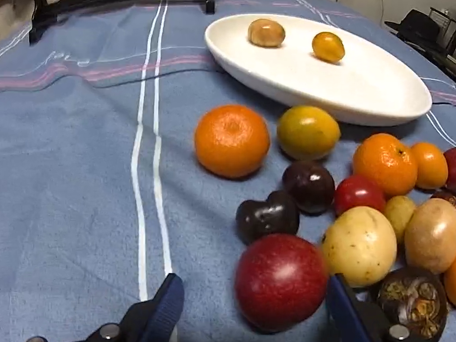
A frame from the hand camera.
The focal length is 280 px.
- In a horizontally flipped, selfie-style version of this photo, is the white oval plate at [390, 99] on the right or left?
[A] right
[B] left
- [B]
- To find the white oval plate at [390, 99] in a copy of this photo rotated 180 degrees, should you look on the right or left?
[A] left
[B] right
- [A]
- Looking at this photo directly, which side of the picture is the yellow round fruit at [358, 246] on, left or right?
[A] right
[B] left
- [A]
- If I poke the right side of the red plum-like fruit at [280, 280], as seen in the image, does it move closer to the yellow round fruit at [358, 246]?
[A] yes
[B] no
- [B]
